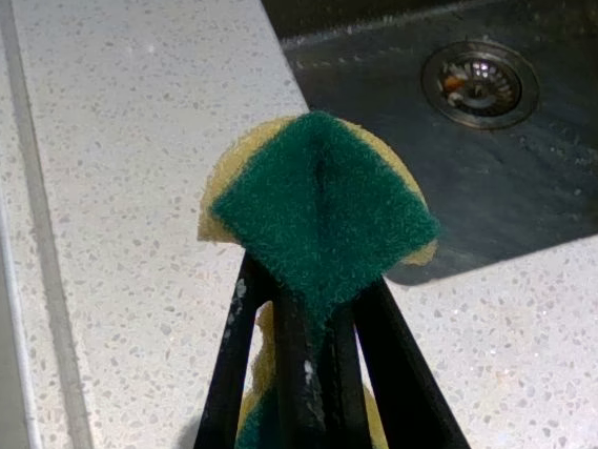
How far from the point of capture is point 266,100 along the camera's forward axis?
413mm

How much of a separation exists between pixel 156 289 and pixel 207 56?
16.5cm

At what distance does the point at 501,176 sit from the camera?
66.8 cm

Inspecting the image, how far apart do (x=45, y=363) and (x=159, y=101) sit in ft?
0.618

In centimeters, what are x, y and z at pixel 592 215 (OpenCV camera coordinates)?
(26.7, -0.7, 64.9)

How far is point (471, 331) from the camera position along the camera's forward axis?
0.334m

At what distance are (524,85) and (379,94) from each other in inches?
5.91

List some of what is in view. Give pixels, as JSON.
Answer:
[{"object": "green-and-yellow sponge", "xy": [323, 205]}]

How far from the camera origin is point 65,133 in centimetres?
38.6

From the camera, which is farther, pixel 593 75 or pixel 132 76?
pixel 593 75

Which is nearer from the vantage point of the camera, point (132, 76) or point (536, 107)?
point (132, 76)

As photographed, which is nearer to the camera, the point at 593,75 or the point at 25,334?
the point at 25,334

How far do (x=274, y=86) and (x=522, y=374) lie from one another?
0.716 ft

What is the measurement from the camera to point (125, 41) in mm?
430

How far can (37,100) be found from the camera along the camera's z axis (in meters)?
0.396

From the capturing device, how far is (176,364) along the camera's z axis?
0.318 meters

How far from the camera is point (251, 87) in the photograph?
16.45 inches

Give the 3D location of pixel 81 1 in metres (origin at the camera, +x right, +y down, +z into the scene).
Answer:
(-0.142, -0.144, 0.444)
